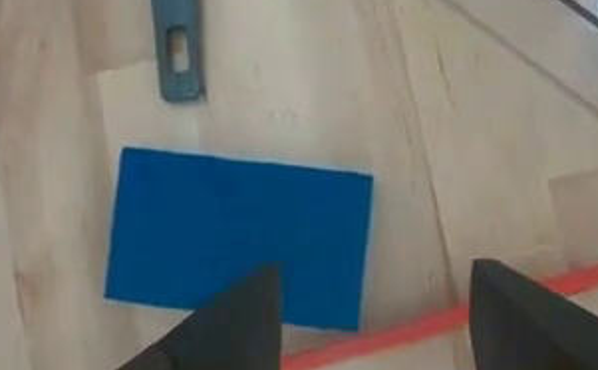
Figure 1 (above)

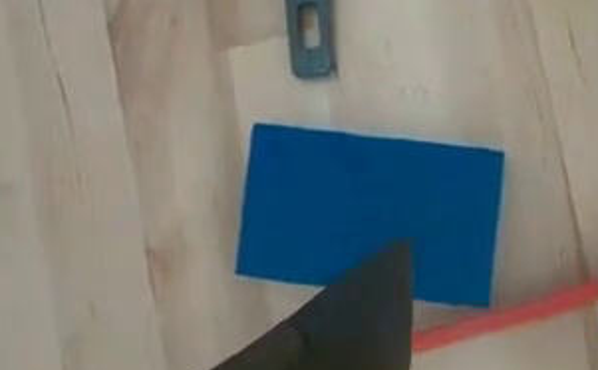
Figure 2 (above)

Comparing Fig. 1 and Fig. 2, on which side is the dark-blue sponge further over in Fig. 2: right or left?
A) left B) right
B
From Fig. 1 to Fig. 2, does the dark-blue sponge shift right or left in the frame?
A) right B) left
A
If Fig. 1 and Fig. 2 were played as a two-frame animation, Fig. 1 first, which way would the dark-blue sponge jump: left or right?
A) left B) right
B
